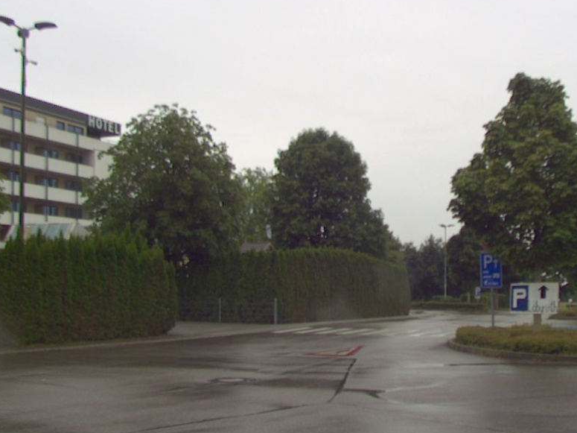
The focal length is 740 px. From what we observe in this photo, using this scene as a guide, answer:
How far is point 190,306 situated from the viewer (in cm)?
3043

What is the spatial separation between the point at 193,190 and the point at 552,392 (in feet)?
68.5

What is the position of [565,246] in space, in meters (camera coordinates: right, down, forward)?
(6.43, 0.67, 16.90)

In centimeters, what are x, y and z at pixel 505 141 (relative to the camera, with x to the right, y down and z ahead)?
(519, -173, 1760)

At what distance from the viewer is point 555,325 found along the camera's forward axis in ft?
61.5

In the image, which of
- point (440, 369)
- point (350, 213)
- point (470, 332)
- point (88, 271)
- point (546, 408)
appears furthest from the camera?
point (350, 213)

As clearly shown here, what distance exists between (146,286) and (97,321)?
6.45 feet

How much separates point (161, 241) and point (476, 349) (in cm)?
1614

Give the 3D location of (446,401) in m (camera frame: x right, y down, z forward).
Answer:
(2.15, 2.43, 9.84)

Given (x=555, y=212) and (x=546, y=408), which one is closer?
(x=546, y=408)

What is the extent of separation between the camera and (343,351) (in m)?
18.3

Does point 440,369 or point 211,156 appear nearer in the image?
point 440,369

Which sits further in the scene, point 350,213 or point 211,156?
point 350,213

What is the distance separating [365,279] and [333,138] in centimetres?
1271

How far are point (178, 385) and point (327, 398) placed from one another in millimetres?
3016

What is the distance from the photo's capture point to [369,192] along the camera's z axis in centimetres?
4573

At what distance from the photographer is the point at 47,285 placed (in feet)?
68.9

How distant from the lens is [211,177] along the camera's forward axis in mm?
29811

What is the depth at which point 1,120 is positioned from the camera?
70.4 meters

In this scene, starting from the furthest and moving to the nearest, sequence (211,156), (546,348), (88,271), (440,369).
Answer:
(211,156), (88,271), (546,348), (440,369)

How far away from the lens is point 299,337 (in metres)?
30.2

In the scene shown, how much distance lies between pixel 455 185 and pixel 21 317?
39.4 feet

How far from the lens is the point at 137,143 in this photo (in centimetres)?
2963
